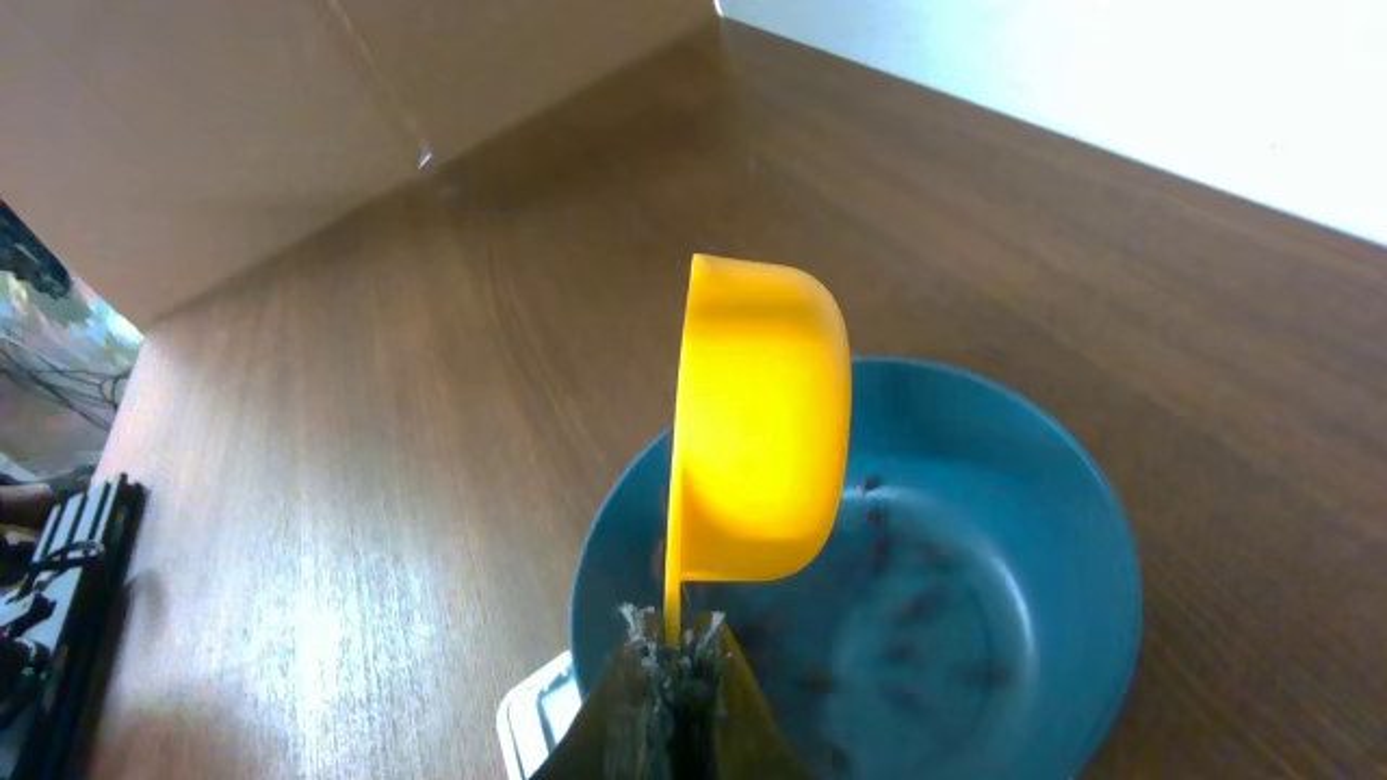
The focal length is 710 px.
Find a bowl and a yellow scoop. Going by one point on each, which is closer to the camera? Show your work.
Bowl: at (941, 646), depth ≈ 24.8 cm
Yellow scoop: at (763, 401), depth ≈ 10.2 cm
Compare the depths: 10.2 < 24.8
Closer: yellow scoop
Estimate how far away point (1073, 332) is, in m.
0.375
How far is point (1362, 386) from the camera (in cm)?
30.4
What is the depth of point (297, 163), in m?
0.812
